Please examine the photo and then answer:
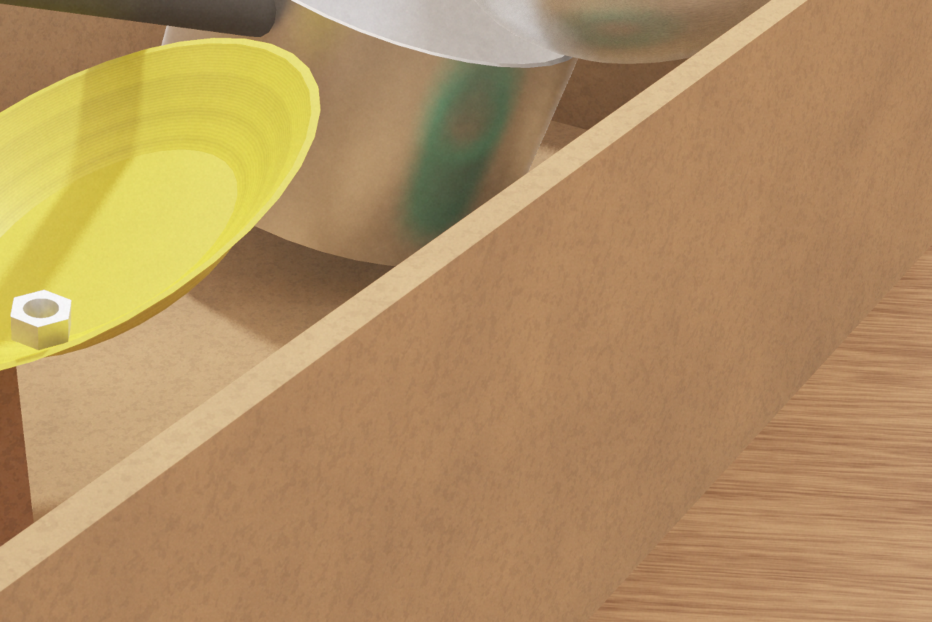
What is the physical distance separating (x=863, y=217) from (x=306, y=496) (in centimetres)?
37.7

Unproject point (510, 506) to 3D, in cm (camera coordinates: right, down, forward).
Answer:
(1.3, 5.6, 56.2)

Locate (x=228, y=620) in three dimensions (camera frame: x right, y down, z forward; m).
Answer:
(-0.054, 0.070, 0.447)

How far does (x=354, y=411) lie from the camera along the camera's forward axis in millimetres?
470

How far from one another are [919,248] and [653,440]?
262 mm

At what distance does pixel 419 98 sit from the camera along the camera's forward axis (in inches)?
30.09

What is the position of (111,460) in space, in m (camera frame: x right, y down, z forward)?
(-0.127, 0.054, 0.710)

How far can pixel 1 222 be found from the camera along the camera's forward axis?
66.5 cm

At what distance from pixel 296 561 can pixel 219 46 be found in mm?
254

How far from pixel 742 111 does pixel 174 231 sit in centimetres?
18.5

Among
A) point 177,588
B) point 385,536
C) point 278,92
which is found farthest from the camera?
point 278,92

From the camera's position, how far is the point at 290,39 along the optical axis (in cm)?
75.9

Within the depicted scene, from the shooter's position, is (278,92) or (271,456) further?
(278,92)

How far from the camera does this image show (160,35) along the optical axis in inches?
39.16

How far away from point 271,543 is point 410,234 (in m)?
0.358

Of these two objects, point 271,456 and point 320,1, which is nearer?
point 271,456

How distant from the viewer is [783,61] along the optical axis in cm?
65.2

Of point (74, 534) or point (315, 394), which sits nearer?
point (74, 534)

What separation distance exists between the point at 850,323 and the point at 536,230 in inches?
12.06

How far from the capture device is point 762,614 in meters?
0.643

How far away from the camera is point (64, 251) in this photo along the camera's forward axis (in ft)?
2.092

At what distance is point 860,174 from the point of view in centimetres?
75.7

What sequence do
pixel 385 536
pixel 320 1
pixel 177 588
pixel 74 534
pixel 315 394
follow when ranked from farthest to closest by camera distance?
pixel 320 1 → pixel 385 536 → pixel 315 394 → pixel 177 588 → pixel 74 534
